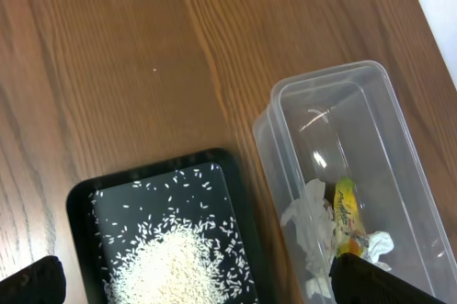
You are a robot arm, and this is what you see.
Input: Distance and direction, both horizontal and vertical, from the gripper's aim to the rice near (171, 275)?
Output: left: 2.8 cm, then down: 19.1 cm
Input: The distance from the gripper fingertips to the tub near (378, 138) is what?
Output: 32.1 cm
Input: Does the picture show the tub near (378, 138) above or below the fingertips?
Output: above
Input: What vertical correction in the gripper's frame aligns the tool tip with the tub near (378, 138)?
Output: down: 4.6 cm
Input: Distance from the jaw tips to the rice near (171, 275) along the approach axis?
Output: 18.1 cm
